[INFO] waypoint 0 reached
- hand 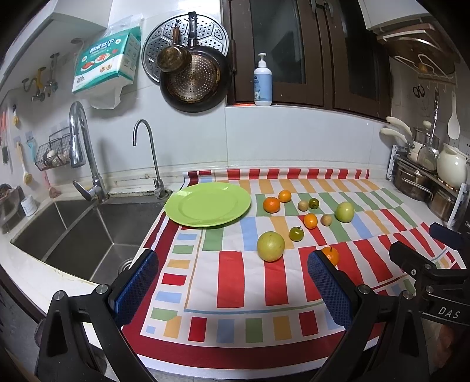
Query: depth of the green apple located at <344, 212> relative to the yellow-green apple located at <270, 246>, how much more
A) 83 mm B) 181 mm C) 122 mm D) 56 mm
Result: A
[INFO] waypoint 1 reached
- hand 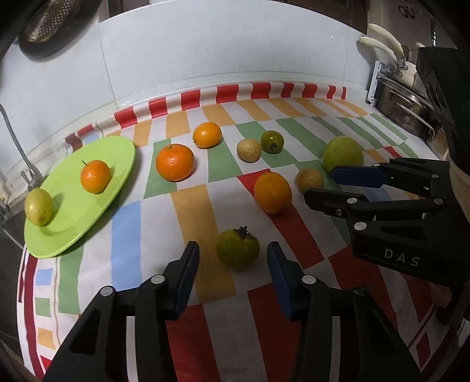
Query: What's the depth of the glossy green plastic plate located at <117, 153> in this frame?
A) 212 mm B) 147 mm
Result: A
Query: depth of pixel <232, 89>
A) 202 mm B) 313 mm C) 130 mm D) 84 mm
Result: B
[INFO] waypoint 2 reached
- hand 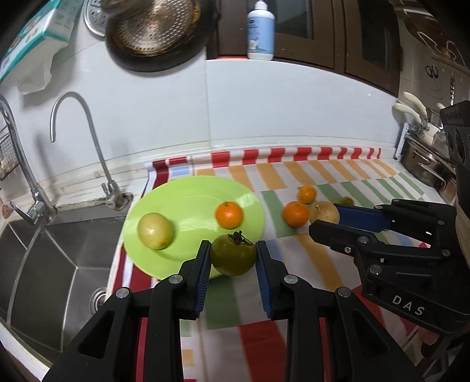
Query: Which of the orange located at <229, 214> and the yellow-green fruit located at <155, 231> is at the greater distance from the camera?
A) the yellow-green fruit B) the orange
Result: B
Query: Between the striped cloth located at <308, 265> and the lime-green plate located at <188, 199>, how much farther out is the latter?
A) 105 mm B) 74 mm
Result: A
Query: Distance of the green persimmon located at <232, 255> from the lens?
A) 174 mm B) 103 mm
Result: B
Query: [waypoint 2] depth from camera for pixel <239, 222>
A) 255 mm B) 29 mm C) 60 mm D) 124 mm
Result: A
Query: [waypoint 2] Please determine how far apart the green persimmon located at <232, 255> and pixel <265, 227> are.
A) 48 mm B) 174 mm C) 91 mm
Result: B
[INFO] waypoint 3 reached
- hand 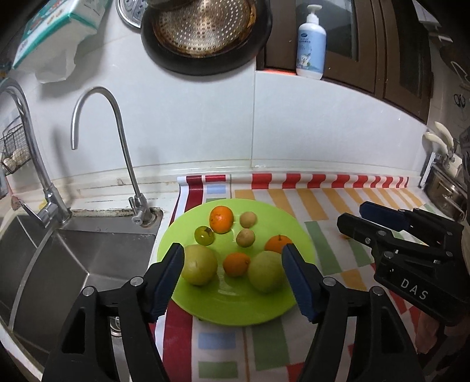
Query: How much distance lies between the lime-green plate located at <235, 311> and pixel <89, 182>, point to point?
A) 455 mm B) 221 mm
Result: A
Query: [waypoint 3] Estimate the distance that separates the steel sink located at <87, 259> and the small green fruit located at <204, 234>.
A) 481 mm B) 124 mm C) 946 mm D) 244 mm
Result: D
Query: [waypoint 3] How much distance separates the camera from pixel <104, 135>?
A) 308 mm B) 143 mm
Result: A
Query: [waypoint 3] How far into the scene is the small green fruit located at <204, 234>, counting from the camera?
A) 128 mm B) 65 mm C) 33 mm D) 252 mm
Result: D
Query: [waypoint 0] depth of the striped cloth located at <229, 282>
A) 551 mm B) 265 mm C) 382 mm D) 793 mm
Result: B
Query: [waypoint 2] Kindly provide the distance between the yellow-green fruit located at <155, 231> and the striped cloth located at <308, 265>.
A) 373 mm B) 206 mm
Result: B
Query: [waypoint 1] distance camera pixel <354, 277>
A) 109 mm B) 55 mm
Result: A
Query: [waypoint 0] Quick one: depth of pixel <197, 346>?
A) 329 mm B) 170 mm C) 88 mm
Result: B
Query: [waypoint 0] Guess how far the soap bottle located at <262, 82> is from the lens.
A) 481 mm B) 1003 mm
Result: A
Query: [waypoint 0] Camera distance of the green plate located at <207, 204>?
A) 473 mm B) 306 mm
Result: A
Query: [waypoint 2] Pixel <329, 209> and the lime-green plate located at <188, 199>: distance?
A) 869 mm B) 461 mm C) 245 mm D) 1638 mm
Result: C
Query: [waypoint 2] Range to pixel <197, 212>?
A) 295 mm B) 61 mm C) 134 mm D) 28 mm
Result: A
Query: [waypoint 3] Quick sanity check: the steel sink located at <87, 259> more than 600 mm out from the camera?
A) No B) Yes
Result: A
